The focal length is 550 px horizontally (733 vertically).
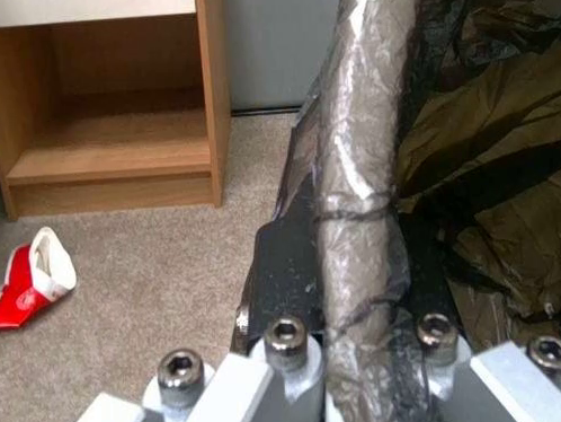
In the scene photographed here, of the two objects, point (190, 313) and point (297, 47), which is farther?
point (297, 47)

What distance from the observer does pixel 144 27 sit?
1168mm

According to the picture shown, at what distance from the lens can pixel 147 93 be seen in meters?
1.22

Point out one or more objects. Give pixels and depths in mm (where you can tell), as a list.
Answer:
- red-and-white carton [30,281]: 855 mm
- black bag [359,90]

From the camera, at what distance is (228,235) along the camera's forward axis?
950 millimetres

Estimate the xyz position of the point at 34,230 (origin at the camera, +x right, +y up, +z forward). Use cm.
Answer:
(-43.5, -2.5, 98.3)

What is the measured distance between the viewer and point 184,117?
3.708ft

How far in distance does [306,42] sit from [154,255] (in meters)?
0.52

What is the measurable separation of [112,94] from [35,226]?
310 millimetres

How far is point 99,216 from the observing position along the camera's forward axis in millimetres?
1010

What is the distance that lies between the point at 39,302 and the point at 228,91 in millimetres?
535

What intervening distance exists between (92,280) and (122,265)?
0.05m

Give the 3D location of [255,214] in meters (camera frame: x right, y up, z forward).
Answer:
(-0.045, -0.005, 0.993)

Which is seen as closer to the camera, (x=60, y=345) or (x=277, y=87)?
(x=60, y=345)

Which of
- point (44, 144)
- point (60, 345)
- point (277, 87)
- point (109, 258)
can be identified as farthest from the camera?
point (277, 87)

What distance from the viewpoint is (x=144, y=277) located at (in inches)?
34.69

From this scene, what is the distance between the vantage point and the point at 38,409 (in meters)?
0.71

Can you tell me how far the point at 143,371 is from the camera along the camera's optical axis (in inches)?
29.41
